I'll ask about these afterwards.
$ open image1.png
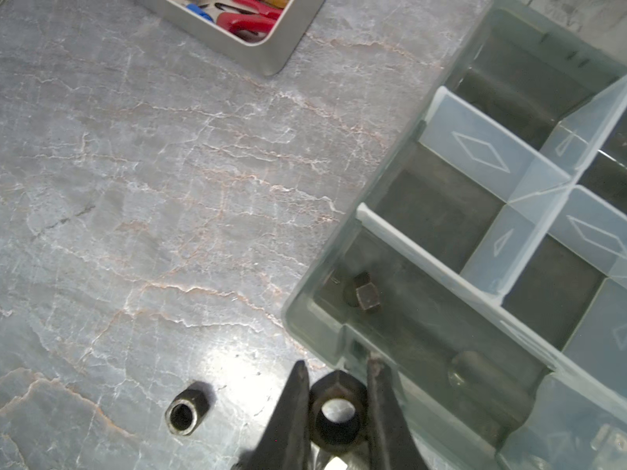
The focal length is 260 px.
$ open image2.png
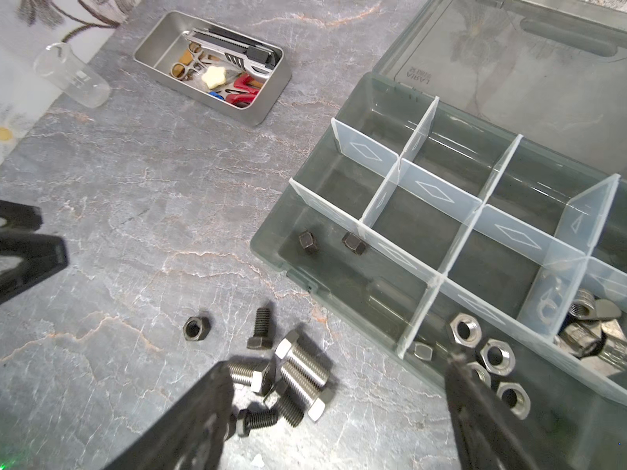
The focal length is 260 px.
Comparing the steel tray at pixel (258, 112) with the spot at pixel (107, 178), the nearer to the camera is the steel tray at pixel (258, 112).
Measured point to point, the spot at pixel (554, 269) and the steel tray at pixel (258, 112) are thirty-two centimetres apart.
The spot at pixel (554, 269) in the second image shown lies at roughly nineteen centimetres from the camera.
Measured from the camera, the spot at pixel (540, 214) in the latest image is twenty-three centimetres away.
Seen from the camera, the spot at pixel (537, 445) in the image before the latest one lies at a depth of fourteen centimetres.
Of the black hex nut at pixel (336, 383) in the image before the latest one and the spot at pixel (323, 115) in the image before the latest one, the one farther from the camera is the spot at pixel (323, 115) in the image before the latest one.
